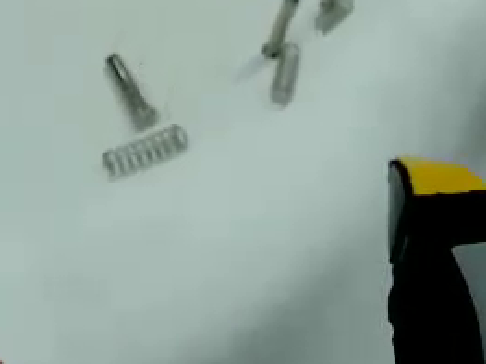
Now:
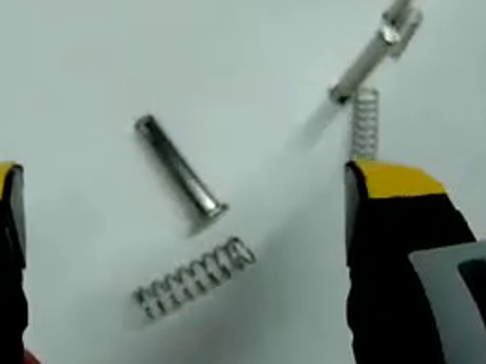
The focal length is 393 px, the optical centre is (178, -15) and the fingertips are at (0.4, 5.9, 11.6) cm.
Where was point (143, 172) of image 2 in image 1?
[113, 88]
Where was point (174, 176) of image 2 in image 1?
[128, 95]
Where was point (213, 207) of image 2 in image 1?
[152, 111]
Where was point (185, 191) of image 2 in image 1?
[134, 105]
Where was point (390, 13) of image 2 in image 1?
out of view
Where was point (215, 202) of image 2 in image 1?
[153, 107]
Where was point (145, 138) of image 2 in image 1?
[112, 70]
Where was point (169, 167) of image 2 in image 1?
[125, 88]
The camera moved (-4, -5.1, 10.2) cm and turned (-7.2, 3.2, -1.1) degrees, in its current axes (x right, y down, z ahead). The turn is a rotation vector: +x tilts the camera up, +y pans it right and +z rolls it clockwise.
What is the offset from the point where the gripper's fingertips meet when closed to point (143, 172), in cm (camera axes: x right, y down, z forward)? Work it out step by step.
Match in image 1: (113, 88)
Lens distortion: too large to triangulate
Depth by eye: about 16.6 cm
Right of the camera: about -1.6 cm
Down from the camera: about 8.6 cm
From the fingertips = (right, down, depth) - fingertips = (-1.6, 8.6, 16.6) - (0.4, 5.9, 11.6) = (-2.0, 2.7, 5.0) cm
Is that point where the fingertips would close? no
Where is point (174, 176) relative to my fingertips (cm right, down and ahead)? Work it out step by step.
Match in image 1: (128, 95)
Lens distortion: too large to triangulate
Depth by eye: about 16.1 cm
Right of the camera: about -0.2 cm
Down from the camera: about 8.5 cm
From the fingertips = (right, down, depth) - fingertips = (-0.2, 8.5, 16.1) - (0.4, 5.9, 11.6) = (-0.6, 2.6, 4.5) cm
Is that point where the fingertips would close? no
